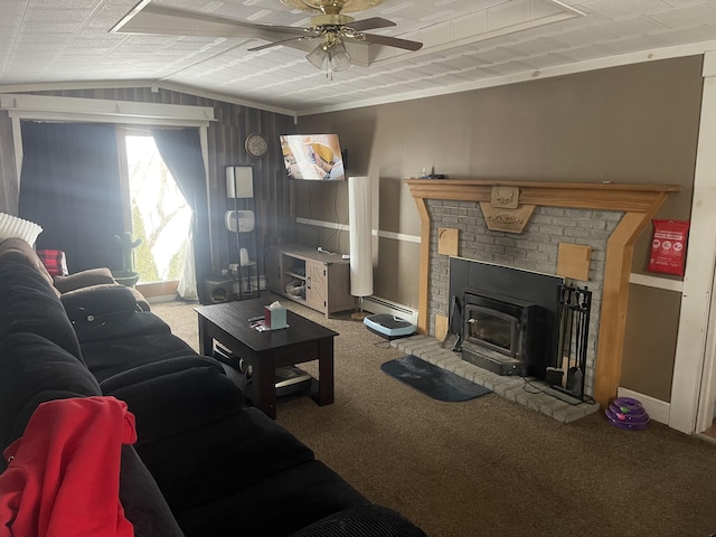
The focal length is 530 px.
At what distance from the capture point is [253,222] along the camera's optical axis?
252 inches

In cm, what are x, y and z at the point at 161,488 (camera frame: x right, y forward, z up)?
(-70, 190, -78)

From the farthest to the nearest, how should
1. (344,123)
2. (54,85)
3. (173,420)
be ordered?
(344,123) → (54,85) → (173,420)

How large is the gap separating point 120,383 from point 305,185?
456 cm

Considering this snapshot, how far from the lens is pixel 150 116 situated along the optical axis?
5633mm

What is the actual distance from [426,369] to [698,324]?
1853 mm

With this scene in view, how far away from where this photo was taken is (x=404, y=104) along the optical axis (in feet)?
16.7

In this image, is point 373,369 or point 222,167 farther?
point 222,167

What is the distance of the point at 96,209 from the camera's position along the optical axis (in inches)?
217

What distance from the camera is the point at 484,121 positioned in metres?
4.30

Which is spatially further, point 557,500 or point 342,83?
point 342,83

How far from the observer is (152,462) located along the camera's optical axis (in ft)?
6.68

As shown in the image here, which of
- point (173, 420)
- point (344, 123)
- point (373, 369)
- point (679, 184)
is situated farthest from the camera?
point (344, 123)

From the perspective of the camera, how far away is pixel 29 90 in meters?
4.99

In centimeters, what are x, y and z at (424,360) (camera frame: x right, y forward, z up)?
(54, 436, -75)

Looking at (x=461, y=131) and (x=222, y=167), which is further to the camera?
(x=222, y=167)

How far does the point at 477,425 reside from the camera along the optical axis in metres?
3.33

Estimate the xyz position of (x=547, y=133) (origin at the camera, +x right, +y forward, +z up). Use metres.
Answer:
(1.36, 3.83, 0.97)

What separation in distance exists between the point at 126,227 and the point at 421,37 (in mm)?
3868

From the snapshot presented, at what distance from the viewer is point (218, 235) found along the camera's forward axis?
638cm

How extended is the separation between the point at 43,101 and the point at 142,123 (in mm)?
932

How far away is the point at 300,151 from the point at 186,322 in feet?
7.39

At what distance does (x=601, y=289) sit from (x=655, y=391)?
2.32 ft
